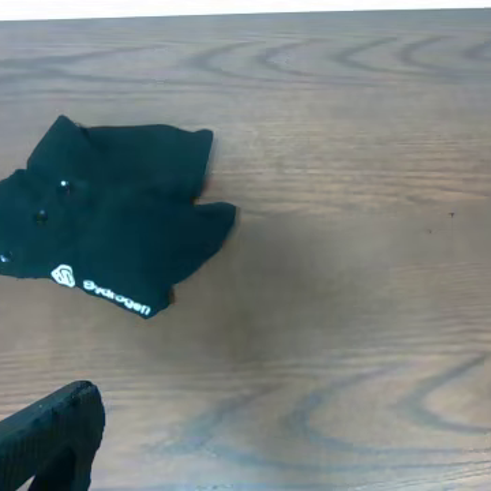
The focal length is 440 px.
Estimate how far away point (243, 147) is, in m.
0.538
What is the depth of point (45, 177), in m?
0.426
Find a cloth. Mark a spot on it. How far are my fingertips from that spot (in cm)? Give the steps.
Where the fingertips would meet: at (307, 402), depth ≈ 9.5 cm
Cloth: at (89, 222), depth ≈ 41.1 cm
Ahead = object depth − fingertip depth = 41.1 − 9.5 = 31.6 cm
Right of the fingertips ≈ -20.7 cm
Down from the fingertips ≈ -5.5 cm
Straight-line distance = √(ahead² + right² + down²) = √(31.6² + (-20.7)² + (-5.5)²) = 38.2 cm
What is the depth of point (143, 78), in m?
0.573
